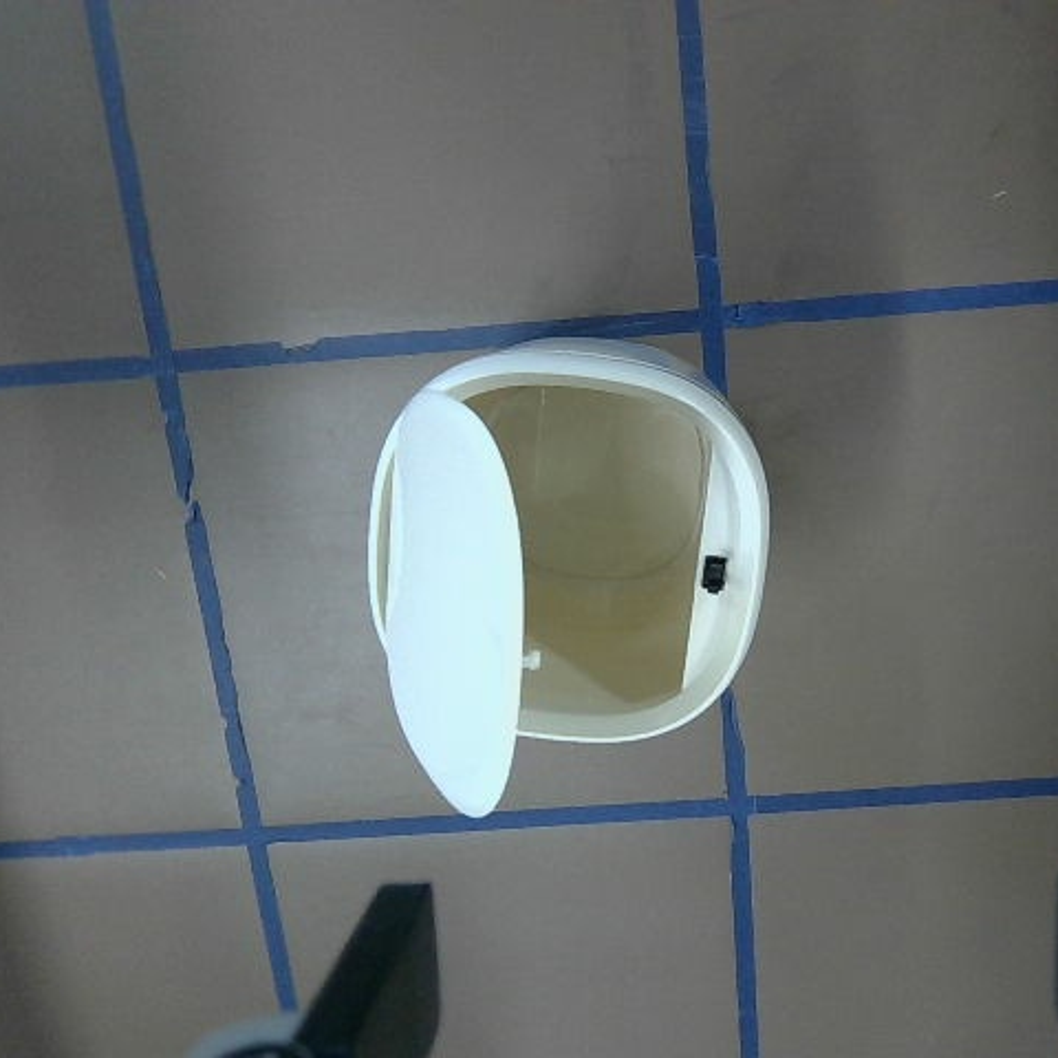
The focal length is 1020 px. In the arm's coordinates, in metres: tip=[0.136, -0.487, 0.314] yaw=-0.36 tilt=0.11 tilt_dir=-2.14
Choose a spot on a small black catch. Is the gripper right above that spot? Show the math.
Small black catch: pixel (713, 578)
Where the gripper would land: (714, 594)
Offset right in the image ~ -0.001 m
Offset up in the image ~ 0.005 m
Image right, in the arm's axes = (cos(yaw), sin(yaw)) = (cos(-0.36), sin(-0.36)) = (0.936, -0.352)
Image up, in the arm's axes = (-sin(yaw), cos(yaw)) = (0.352, 0.936)
Move = offset right * image right + offset up * image up = -0.001 * (0.936, -0.352) + 0.005 * (0.352, 0.936) = (0.001, 0.005) m
Target = tip + move = (0.136, -0.487) + (0.001, 0.005) = (0.137, -0.482) m
Distance to move = sqrt(0.001**2 + 0.005**2) = 0.005 m
Lined up (within 0.02 m)? 0.005 < 0.02, so yes
